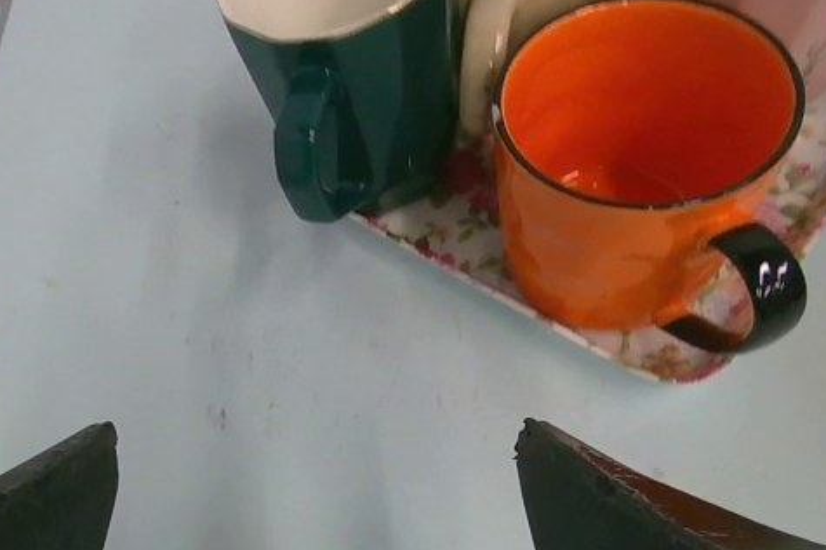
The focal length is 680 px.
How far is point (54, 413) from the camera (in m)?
0.312
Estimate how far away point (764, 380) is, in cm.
24.4
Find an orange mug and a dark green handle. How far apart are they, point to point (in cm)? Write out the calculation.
Orange mug: pixel (651, 112), depth ≈ 25.1 cm
Dark green handle: pixel (313, 91), depth ≈ 22.0 cm
Gap in the image plane ≈ 12.5 cm
Depth gap = 25.1 - 22.0 = 3.1 cm
Total distance = √(gap in the image plane² + depth gap²) = √(12.5² + 3.1²) = 12.9 cm
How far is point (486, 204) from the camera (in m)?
0.303
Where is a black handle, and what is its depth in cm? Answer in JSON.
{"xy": [769, 270], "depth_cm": 18.3}
